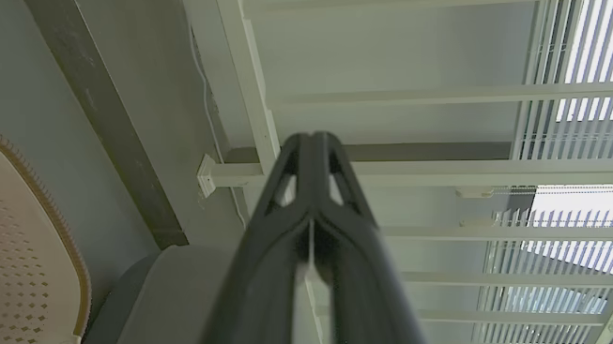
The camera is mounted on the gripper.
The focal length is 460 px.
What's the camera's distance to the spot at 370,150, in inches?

The spot at 370,150 sits about 50.1 inches away.

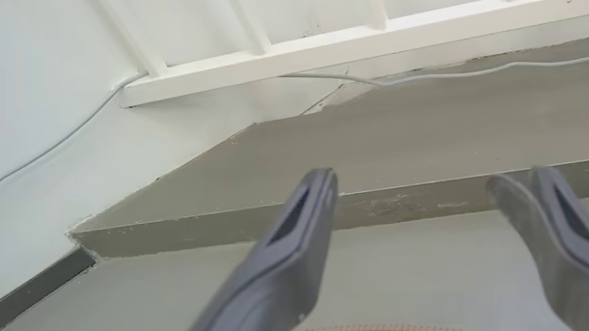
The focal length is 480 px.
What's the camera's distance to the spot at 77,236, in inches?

The spot at 77,236 sits about 38.3 inches away.

